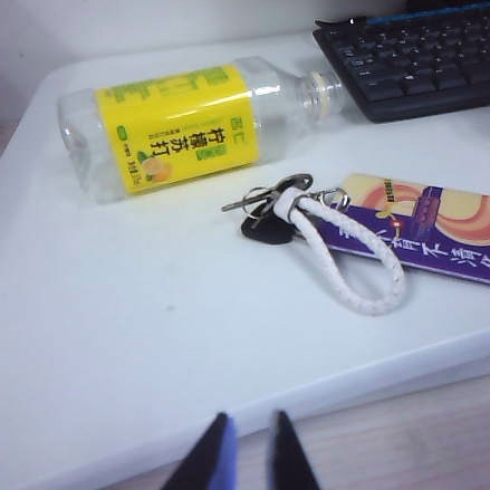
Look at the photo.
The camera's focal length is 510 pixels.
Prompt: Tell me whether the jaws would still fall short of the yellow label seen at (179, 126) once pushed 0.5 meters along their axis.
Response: nope

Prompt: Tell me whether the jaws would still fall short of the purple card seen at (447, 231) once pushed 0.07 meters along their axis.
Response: yep

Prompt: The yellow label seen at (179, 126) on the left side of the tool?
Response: yep

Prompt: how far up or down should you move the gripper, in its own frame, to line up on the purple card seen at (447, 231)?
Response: 0.047 meters down

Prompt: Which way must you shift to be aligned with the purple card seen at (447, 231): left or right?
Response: right

